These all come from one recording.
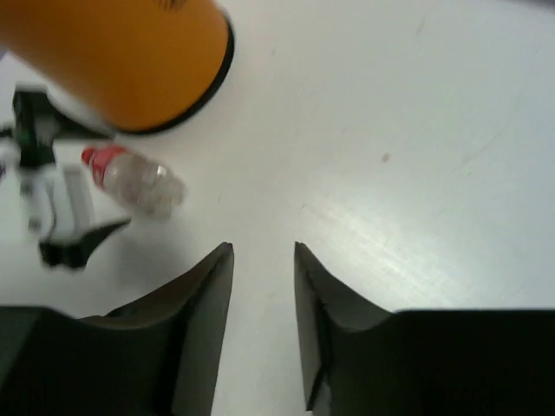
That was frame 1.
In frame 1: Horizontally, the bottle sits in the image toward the left.
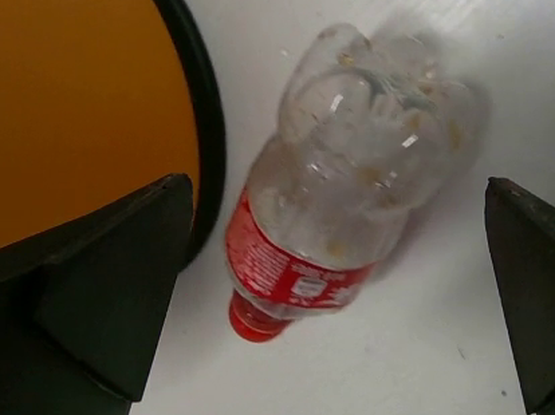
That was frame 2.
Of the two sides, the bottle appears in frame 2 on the right.
